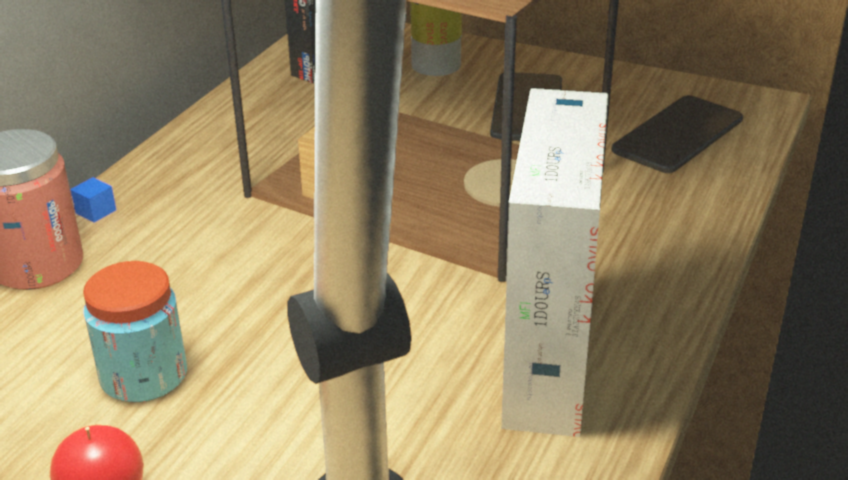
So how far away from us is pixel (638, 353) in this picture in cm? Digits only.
94.8
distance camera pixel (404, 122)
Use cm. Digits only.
126.8
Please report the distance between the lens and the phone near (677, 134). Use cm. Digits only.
123.4
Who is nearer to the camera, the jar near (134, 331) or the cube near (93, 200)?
jar
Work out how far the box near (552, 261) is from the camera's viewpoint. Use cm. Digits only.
78.1
